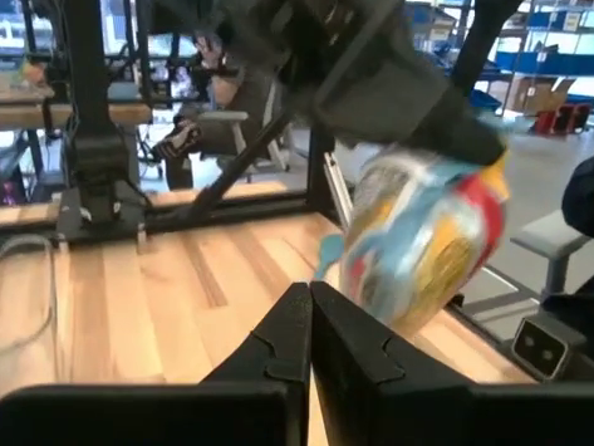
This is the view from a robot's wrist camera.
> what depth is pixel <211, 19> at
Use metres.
0.194 metres
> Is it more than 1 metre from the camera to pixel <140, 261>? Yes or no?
no
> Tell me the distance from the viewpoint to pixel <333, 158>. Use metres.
0.696 metres
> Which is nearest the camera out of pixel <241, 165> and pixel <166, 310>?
pixel <166, 310>
